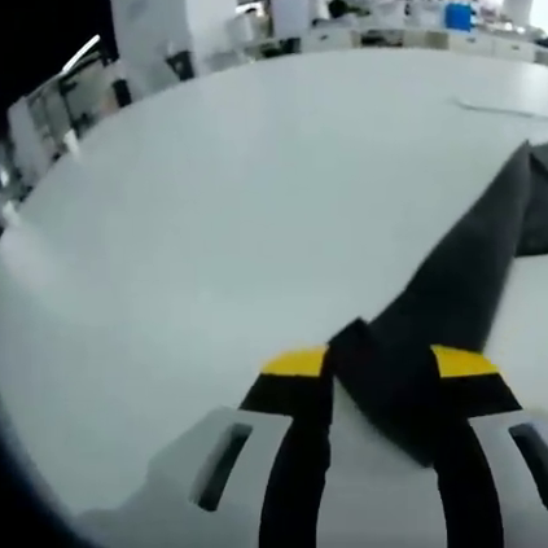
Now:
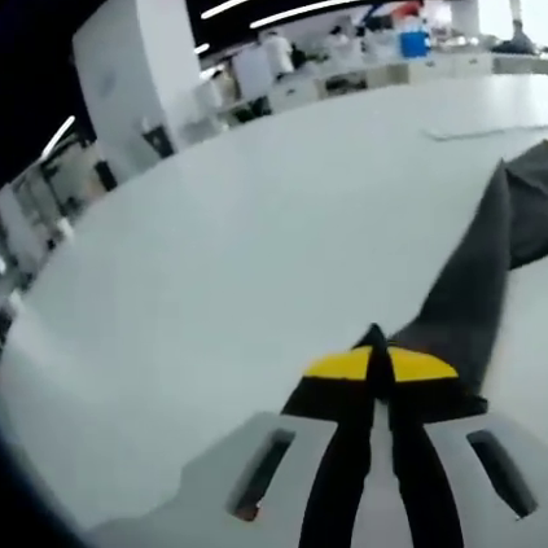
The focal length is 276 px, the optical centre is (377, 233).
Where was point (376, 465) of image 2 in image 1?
hidden
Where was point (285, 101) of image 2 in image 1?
[317, 45]
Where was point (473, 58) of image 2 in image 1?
[516, 45]
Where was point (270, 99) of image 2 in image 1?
[302, 41]
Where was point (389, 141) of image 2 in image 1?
[414, 99]
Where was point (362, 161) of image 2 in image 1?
[381, 111]
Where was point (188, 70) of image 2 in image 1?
[224, 3]
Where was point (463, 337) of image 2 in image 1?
[453, 318]
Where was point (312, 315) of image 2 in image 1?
[292, 259]
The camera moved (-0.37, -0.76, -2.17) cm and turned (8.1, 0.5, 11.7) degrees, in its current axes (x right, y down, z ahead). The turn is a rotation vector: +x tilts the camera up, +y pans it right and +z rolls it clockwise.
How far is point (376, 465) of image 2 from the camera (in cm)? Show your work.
Same point in image 1: hidden, so can't triangulate
Depth ≈ 11.0 cm
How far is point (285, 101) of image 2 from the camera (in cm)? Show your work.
Same point in image 1: (317, 45)
Lens distortion: too large to triangulate
Depth ≈ 193.0 cm
